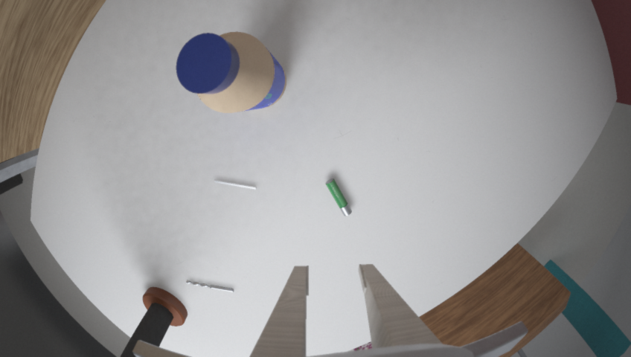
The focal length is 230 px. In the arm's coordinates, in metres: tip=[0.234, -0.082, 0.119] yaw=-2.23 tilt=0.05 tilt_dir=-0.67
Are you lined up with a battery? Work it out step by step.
Battery: pixel (338, 197)
Going straight down, the gripper lands at: (320, 168)
Gap right in the picture ≈ 0.020 m
Gap up in the picture ≈ -0.029 m
Picture right, in the arm's axes = (cos(yaw), sin(yaw)) = (cos(-2.23), sin(-2.23)) = (-0.612, -0.790)
Picture up, in the arm's axes = (-sin(yaw), cos(yaw)) = (0.790, -0.612)
Move = gap right × picture right + gap up × picture up = 0.020 × (-0.612, -0.790) + (-0.029) × (0.790, -0.612) = (-0.035, 0.002) m
Target = tip + move = (0.234, -0.082) + (-0.035, 0.002) = (0.199, -0.080) m
Length of the move = √((-0.035)² + 0.002²) = 0.035 m
Lined up (within 0.02 m)? 0.035 ≥ 0.02, so no
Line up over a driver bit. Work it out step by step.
Driver bit: pixel (235, 184)
Going straight down, the gripper lands at: (320, 168)
Gap right in the picture ≈ -0.093 m
Gap up in the picture ≈ -0.017 m
Picture right, in the arm's axes = (cos(yaw), sin(yaw)) = (cos(-2.23), sin(-2.23)) = (-0.612, -0.790)
Picture up, in the arm's axes = (-sin(yaw), cos(yaw)) = (0.790, -0.612)
Move = gap right × picture right + gap up × picture up = -0.093 × (-0.612, -0.790) + (-0.017) × (0.790, -0.612) = (0.043, 0.084) m
Target = tip + move = (0.234, -0.082) + (0.043, 0.084) = (0.277, 0.002) m
Length of the move = √(0.043² + 0.084²) = 0.094 m
Already lined up (within 0.02 m)? 0.094 ≥ 0.02, so no
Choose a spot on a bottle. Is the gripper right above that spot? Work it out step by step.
Bottle: pixel (221, 68)
Going straight down, the gripper lands at: (320, 168)
Gap right in the picture ≈ -0.050 m
Gap up in the picture ≈ 0.086 m
Picture right, in the arm's axes = (cos(yaw), sin(yaw)) = (cos(-2.23), sin(-2.23)) = (-0.612, -0.790)
Picture up, in the arm's axes = (-sin(yaw), cos(yaw)) = (0.790, -0.612)
Move = gap right × picture right + gap up × picture up = -0.050 × (-0.612, -0.790) + 0.086 × (0.790, -0.612) = (0.099, -0.013) m
Target = tip + move = (0.234, -0.082) + (0.099, -0.013) = (0.333, -0.095) m
Length of the move = √(0.099² + (-0.013)²) = 0.100 m
Lined up (within 0.02 m)? 0.100 ≥ 0.02, so no
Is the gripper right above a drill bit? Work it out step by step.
Drill bit: pixel (211, 286)
Going straight down, the gripper lands at: (320, 168)
Gap right in the picture ≈ -0.158 m
Gap up in the picture ≈ -0.178 m
Picture right, in the arm's axes = (cos(yaw), sin(yaw)) = (cos(-2.23), sin(-2.23)) = (-0.612, -0.790)
Picture up, in the arm's axes = (-sin(yaw), cos(yaw)) = (0.790, -0.612)
Move = gap right × picture right + gap up × picture up = -0.158 × (-0.612, -0.790) + (-0.178) × (0.790, -0.612) = (-0.044, 0.234) m
Target = tip + move = (0.234, -0.082) + (-0.044, 0.234) = (0.190, 0.152) m
Length of the move = √((-0.044)² + 0.234²) = 0.238 m
Lined up (within 0.02 m)? 0.238 ≥ 0.02, so no
